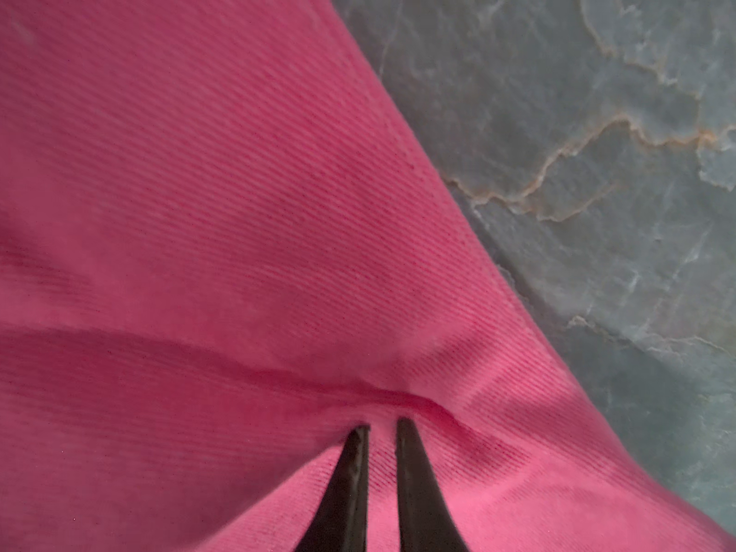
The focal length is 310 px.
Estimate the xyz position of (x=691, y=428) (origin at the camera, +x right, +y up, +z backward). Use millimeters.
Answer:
(162, -72, -149)

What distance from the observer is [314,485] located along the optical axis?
0.099 meters

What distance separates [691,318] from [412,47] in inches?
5.86

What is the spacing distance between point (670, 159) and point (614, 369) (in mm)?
76

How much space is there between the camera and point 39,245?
6.5 centimetres

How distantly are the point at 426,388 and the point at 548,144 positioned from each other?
2.94 inches

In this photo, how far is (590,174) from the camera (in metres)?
0.089

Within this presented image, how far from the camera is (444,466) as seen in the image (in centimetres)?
10.1

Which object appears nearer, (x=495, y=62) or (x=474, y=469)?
(x=495, y=62)

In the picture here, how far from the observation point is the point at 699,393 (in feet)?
0.461

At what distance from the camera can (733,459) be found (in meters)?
0.171

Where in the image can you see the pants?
(174,215)

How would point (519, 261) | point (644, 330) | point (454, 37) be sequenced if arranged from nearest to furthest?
point (454, 37)
point (519, 261)
point (644, 330)

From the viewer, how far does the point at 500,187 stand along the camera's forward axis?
0.278 ft

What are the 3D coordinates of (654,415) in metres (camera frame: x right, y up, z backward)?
(0.133, -0.060, -0.138)

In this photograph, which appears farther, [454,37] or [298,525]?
[298,525]

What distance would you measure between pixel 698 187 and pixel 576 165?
53mm

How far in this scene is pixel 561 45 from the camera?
0.075 meters
